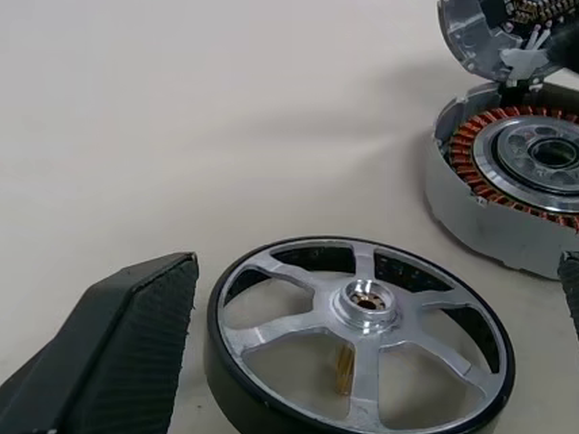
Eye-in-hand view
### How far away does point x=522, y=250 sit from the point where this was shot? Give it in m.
Around 0.171 m.

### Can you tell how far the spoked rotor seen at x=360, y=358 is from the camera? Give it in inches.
5.0 in or so.

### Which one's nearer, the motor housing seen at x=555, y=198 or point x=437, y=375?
Point x=437, y=375, by the look of it.

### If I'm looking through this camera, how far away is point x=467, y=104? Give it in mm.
Its depth is about 217 mm.

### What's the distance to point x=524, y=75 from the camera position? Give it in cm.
It's 20.6 cm away.

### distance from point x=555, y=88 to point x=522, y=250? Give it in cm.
Straight line: 8.4 cm.

